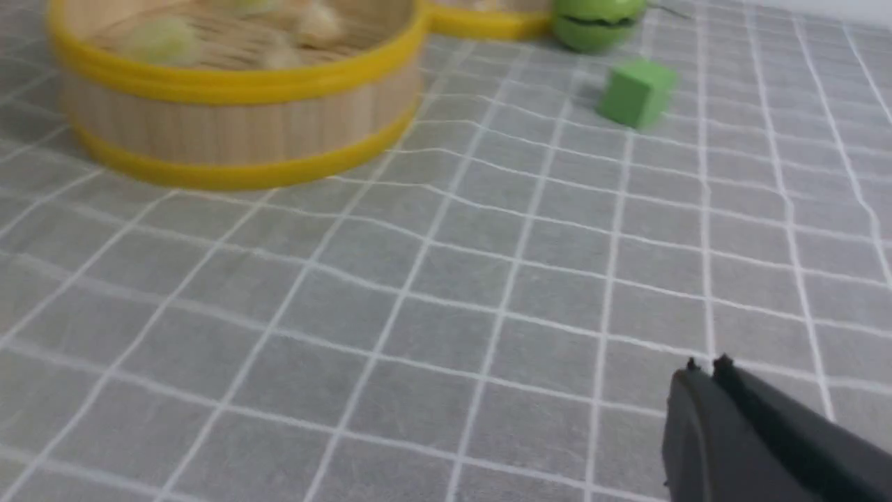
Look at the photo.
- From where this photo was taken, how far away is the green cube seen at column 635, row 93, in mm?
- 428 mm.
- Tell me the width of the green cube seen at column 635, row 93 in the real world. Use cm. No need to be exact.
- 5 cm.
